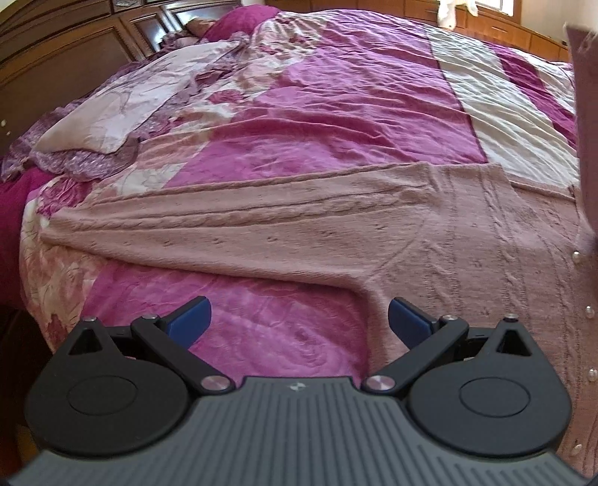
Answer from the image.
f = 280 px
Next: the point at (438, 82) or the point at (515, 277), which is closer to the camera?

the point at (515, 277)

camera to the point at (458, 313) longer than camera to the point at (368, 239)? Return a boolean.

false

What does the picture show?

A gripper is in front of a dusty-pink knitted cardigan spread on a bed with a magenta and cream patterned cover.

Give me the range from the camera to the pillow at (123, 108). No need to be exact. Don't use digits.

forty-five centimetres

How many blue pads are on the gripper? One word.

Two

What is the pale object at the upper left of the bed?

It is a pillow with a ruffled purple edge.

I'd like the distance from the camera to the dusty-pink knitted cardigan at (430, 239). No need to be exact. Don't use digits.

twenty-four centimetres

